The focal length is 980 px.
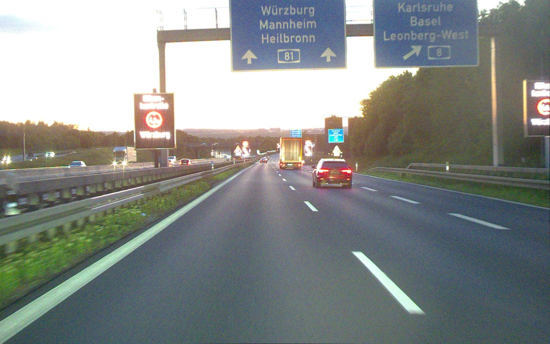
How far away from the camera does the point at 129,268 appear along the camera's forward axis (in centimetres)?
1343

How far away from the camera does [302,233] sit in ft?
64.0

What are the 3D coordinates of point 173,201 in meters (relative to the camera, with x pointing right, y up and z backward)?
(-3.17, -1.04, -31.06)

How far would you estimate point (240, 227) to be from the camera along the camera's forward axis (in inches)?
836

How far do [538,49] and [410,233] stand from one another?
3199 cm

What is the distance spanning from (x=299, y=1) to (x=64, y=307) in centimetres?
3785

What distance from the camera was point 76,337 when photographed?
8.29m

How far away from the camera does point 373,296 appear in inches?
428

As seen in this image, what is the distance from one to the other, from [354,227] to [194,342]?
1357 centimetres

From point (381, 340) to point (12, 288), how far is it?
15.6 ft

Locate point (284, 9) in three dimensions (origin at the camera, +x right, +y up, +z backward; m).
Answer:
(0.54, 7.46, -46.49)

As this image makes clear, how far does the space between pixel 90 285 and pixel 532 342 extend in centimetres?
553

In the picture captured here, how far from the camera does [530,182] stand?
1444 inches

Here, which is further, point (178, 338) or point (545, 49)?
point (545, 49)

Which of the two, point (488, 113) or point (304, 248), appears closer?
point (304, 248)

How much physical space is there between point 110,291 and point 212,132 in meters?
31.8

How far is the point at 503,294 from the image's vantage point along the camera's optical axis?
36.7 feet

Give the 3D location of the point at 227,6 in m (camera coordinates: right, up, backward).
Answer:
(-2.20, 7.69, -46.88)

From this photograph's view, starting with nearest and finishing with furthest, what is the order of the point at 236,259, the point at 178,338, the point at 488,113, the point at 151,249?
the point at 178,338, the point at 236,259, the point at 151,249, the point at 488,113

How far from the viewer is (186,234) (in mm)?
19130

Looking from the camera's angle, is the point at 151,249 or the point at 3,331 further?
the point at 151,249

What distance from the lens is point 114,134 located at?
42691 millimetres

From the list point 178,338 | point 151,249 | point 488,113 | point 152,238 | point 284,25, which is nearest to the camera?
point 178,338
